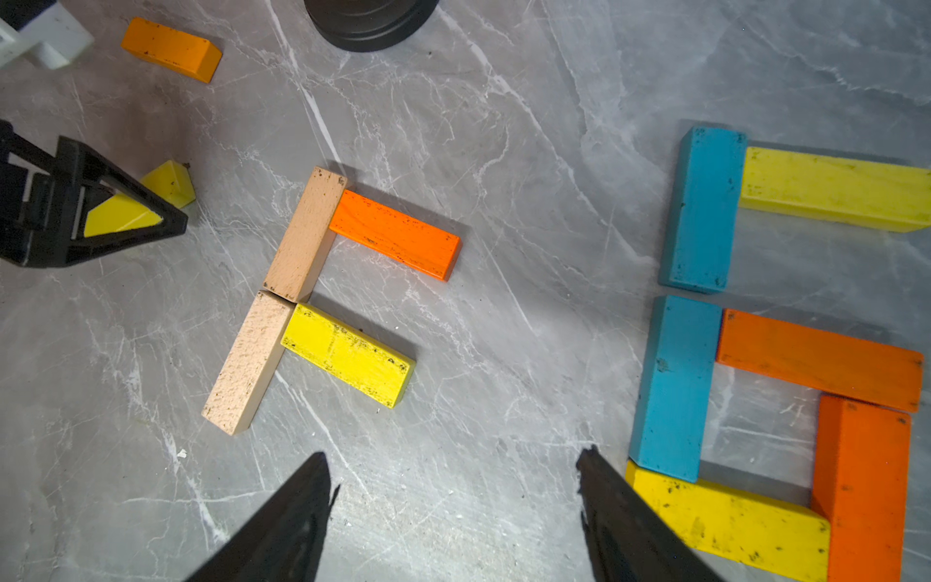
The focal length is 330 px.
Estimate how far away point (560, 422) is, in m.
0.201
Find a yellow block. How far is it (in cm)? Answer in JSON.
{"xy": [761, 532], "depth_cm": 16.5}
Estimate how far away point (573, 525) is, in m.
0.193
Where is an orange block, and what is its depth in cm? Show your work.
Location: (839, 364)
Endpoints: (815, 388), (827, 331)
Size in the image = √((827 - 815)² + (388 - 331)²) = 58 px
Real size ≈ 2.9 cm
Distance = focal length · real size / size in the image = 330 · 2.9 / 58 = 16.5 cm
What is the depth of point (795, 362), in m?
0.172
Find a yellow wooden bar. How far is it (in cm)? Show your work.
Location: (360, 360)
Endpoints: (289, 322), (405, 386)
Size in the image = √((405 - 289)² + (386 - 322)²) = 132 px
Real size ≈ 9.0 cm
Distance = focal length · real size / size in the image = 330 · 9.0 / 132 = 22.5 cm
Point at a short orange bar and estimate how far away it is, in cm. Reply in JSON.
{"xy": [842, 493], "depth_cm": 16.2}
